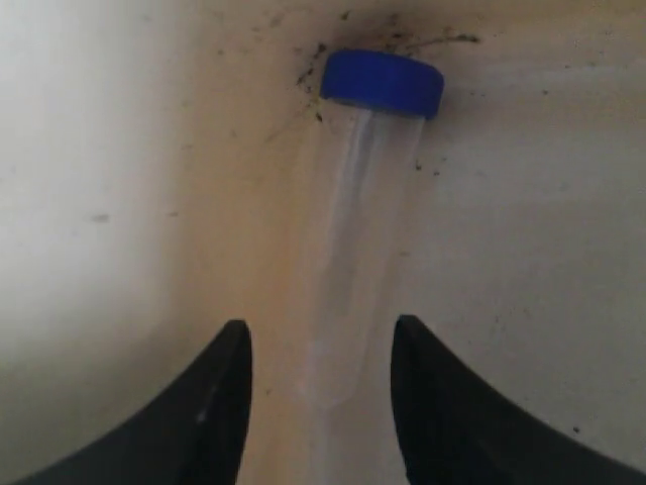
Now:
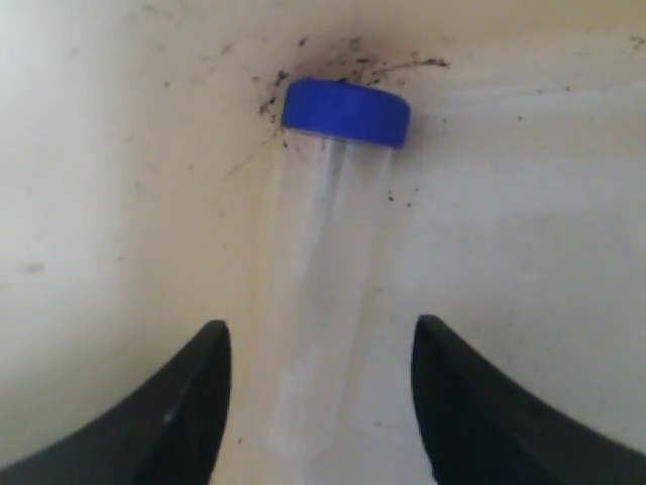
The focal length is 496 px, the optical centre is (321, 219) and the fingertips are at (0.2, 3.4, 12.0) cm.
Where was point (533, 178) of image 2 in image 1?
[554, 152]
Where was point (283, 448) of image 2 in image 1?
[308, 398]
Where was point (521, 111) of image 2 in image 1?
[547, 86]
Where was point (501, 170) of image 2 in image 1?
[524, 144]
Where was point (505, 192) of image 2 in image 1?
[527, 166]
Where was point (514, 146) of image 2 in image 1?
[537, 121]
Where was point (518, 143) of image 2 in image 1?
[541, 119]
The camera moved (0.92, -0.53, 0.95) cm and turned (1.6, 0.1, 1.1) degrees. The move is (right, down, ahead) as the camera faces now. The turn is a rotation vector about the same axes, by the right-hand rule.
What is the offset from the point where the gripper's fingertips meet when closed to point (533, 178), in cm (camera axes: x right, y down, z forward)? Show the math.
Same point in image 1: (554, 152)
Lens distortion: small
Corrected for the turn = (554, 152) rotated by (-1.6, -0.1, -1.1) degrees = (551, 162)
Parallax in x = 551 − 533 = 18 px
Pixels from centre = 551 − 321 = 230 px
Depth = (focal length × move right − pixels from centre × move ahead) ÷ parallax = (496 × 0.92 − 230 × 0.95) ÷ 18 = (456.32 − 218.5) ÷ 18 = 237.82 ÷ 18 = 13.2 cm
Right of the camera = (x − centre x) × depth ÷ focal length = (533 − 321) × 13.2 ÷ 496 = 5.6 cm
Down from the camera = (y − centre y) × depth ÷ focal length = (178 − 219) × 13.2 ÷ 496 = -1.1 cm
From the fingertips = (right, down, depth) − fingertips = (5.6, -1.1, 13.2) − (0.2, 3.4, 12.0) = (5.4, -4.5, 1.2) cm
Is that point where the fingertips would close? no
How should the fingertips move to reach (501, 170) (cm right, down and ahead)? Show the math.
Same point in image 1: (524, 144)
Lens distortion: small
Corrected for the turn = (524, 144) rotated by (-1.6, -0.1, -1.1) degrees = (521, 154)
Parallax in x = 521 − 501 = 20 px
Pixels from centre = 521 − 321 = 200 px
Depth = (focal length × move right − pixels from centre × move ahead) ÷ parallax = (496 × 0.92 − 200 × 0.95) ÷ 20 = (456.32 − 190) ÷ 20 = 266.32 ÷ 20 = 13.3 cm
Right of the camera = (x − centre x) × depth ÷ focal length = (501 − 321) × 13.3 ÷ 496 = 4.8 cm
Down from the camera = (y − centre y) × depth ÷ focal length = (170 − 219) × 13.3 ÷ 496 = -1.3 cm
From the fingertips = (right, down, depth) − fingertips = (4.8, -1.3, 13.3) − (0.2, 3.4, 12.0) = (4.6, -4.7, 1.3) cm
Is that point where the fingertips would close? no
